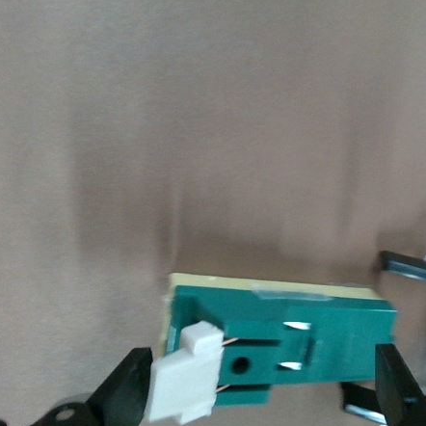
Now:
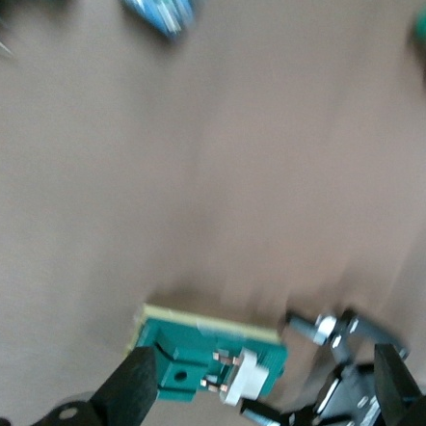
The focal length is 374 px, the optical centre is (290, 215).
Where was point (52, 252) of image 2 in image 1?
[18, 212]
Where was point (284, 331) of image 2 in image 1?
[381, 284]
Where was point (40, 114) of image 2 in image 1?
out of view
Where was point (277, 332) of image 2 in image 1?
[370, 287]
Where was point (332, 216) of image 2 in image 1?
[418, 100]
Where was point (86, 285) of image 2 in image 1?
[81, 255]
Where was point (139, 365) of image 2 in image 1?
on the gripper
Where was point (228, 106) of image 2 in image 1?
out of view
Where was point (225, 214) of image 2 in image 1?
[259, 117]
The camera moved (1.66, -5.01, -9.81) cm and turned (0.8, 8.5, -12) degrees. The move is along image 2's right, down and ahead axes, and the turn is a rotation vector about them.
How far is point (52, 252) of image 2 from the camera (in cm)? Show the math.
In image 1: (18, 212)
Lens distortion: small
Without the rotation = (18, 212) rotated by (-0.8, -8.5, 12) degrees = (-70, 147)
Parallax in x = -70 - 52 = -122 px
Pixels from centre = -70 - 290 = -360 px
Depth = (focal length × move right - pixels from centre × move ahead) / parallax = (374 × 1.66 - (-360) × (-9.81)) / (-122) = (620.84 - 3531.6) / (-122) = -2910.76 / (-122) = 23.9 cm
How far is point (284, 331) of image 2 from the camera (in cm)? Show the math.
In image 1: (381, 284)
Lens distortion: small
Without the rotation = (381, 284) rotated by (-0.8, -8.5, 12) degrees = (308, 299)
Parallax in y = 299 - 331 = -32 px
Pixels from centre = 299 - 215 = 84 px
Depth = (focal length × move down - pixels from centre × move ahead) / parallax = (374 × (-5.01) - 84 × (-9.81)) / (-32) = (-1873.74 - (-824.04)) / (-32) = -1049.7 / (-32) = 32.8 cm
